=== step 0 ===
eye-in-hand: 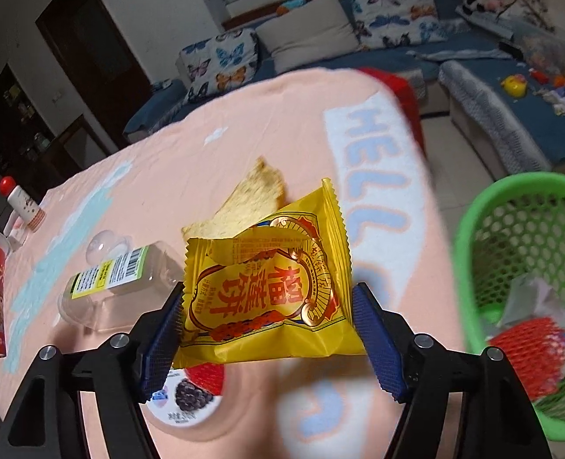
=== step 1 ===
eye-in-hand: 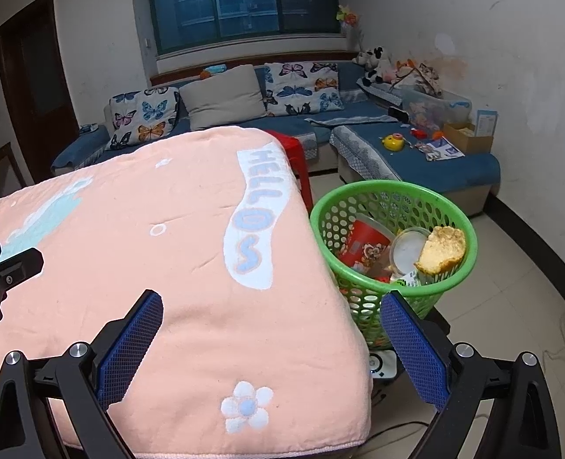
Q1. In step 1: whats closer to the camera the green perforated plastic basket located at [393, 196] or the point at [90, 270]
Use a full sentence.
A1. Of the green perforated plastic basket located at [393, 196] and the point at [90, 270], the shallower in depth is the point at [90, 270].

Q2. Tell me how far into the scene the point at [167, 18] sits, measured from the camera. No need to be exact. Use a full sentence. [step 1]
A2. The estimated depth of the point at [167, 18] from the camera is 2.02 metres.

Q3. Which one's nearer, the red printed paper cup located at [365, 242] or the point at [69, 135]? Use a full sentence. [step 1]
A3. Comparing the red printed paper cup located at [365, 242] and the point at [69, 135], the smaller distance from the camera belongs to the red printed paper cup located at [365, 242].

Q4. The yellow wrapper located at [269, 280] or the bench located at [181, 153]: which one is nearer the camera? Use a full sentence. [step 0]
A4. Between the yellow wrapper located at [269, 280] and the bench located at [181, 153], the lens is nearest to the yellow wrapper.

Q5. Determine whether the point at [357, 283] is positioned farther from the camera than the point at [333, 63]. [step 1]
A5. no

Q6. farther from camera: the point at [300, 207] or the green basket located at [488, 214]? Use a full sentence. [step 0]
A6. Comparing how far the point at [300, 207] and the green basket located at [488, 214] are from the camera, the farther is the green basket located at [488, 214].

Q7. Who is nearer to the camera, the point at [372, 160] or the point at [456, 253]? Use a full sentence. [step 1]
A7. Of the point at [372, 160] and the point at [456, 253], the lower depth value goes to the point at [456, 253].

